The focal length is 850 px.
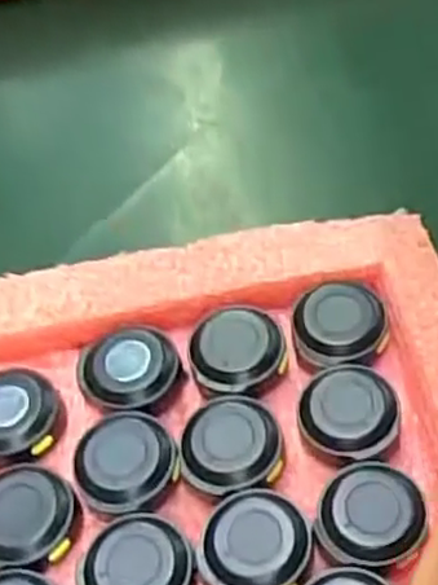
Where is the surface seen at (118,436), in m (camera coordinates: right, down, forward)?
(-0.029, 0.041, 0.241)

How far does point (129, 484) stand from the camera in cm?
23.3

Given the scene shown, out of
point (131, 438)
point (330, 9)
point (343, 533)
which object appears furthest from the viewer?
point (330, 9)

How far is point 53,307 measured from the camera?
27.0 cm

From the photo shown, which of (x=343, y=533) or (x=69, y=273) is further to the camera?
(x=69, y=273)

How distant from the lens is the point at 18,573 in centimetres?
22.5

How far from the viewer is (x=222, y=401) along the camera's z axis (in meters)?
0.244

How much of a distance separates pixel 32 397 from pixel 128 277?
0.048 m

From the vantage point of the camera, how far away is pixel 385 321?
0.848ft

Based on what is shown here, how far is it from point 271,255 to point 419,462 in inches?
3.13

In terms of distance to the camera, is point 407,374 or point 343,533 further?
point 407,374

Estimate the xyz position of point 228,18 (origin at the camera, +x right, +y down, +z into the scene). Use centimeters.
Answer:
(0.6, -15.8, 51.8)

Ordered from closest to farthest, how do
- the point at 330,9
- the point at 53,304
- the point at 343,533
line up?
the point at 343,533 → the point at 53,304 → the point at 330,9

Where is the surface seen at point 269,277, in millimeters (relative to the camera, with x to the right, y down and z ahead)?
(16, -4, 267)

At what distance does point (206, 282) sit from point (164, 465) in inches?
2.37

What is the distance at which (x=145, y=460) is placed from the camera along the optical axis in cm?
23.5

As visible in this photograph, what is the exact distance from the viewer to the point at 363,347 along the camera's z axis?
253 mm

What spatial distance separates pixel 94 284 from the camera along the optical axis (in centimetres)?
27.3

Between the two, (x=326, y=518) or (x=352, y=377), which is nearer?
(x=326, y=518)

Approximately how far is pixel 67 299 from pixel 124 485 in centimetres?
6.7

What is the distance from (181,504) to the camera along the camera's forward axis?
238 millimetres

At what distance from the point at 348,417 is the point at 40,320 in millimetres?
101
